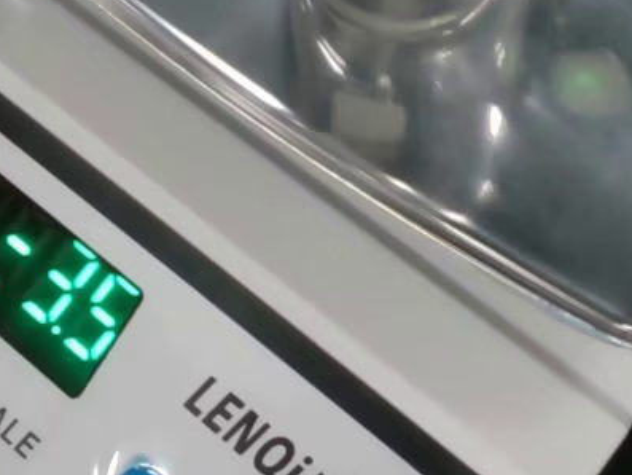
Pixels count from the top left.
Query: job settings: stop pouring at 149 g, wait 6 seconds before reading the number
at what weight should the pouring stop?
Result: at 149 g
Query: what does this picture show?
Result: a close-up of a white device with a lit green number display, part of a brand name printed on it, and a shiny metal surface at the top right.
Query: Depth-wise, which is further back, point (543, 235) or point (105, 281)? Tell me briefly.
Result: For point (543, 235) versus point (105, 281), the deeper object is point (105, 281).
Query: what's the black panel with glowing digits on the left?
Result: it's a digital display with green numbers on it.
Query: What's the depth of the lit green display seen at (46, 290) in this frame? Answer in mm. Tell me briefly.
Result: The depth of the lit green display seen at (46, 290) is 187 mm.
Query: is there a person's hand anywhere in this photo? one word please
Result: no
